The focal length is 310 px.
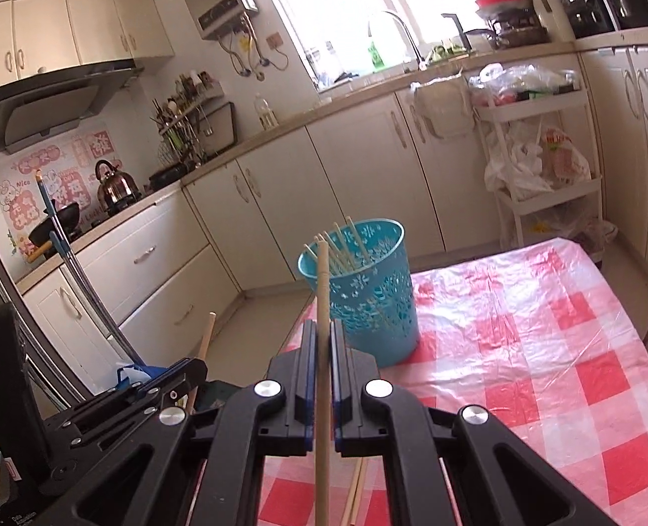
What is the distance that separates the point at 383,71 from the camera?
4.450 ft

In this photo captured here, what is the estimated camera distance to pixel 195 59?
153.2 centimetres

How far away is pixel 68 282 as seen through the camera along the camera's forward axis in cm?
83.7

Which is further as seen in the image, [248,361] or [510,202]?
[248,361]

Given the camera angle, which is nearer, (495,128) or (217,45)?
(495,128)

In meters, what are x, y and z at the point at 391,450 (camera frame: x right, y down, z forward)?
(0.016, 0.045, 0.062)

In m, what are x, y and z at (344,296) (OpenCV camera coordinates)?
(0.021, 0.035, 0.321)

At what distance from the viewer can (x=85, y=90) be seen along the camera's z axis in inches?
41.52

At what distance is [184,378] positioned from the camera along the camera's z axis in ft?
0.58

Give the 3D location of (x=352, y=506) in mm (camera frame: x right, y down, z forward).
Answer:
(27, 232, 222)

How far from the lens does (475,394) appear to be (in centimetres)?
28.2

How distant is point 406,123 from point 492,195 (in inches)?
16.55

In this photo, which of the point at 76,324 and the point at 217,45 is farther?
the point at 217,45

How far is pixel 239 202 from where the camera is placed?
1.39 meters

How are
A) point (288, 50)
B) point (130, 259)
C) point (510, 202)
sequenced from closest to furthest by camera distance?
1. point (510, 202)
2. point (130, 259)
3. point (288, 50)

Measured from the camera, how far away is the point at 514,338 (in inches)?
12.53

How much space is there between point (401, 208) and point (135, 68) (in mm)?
1595

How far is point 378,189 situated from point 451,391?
97.0 centimetres

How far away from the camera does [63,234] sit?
62.9cm

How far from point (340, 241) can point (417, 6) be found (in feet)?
5.27

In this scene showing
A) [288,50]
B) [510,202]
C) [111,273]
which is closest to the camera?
[510,202]

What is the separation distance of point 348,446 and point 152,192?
6.239ft

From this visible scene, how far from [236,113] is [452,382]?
6.083 ft
